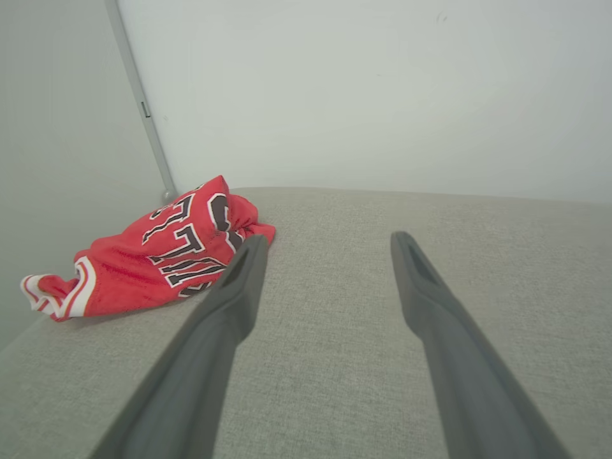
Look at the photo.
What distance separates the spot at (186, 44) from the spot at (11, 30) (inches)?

Best guess: 11.1 in.

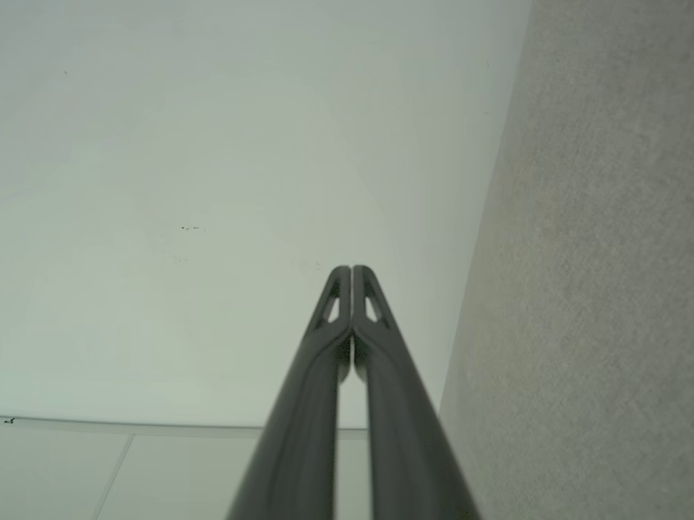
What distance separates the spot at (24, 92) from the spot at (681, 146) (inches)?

Best guess: 26.8 in.

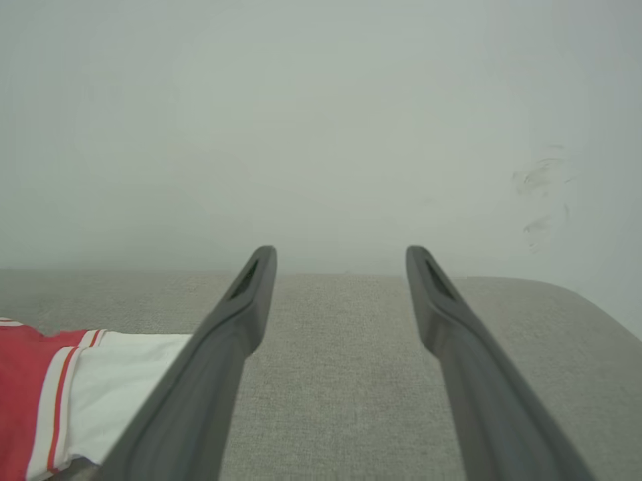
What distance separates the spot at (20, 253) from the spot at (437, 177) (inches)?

Best guess: 34.2 in.

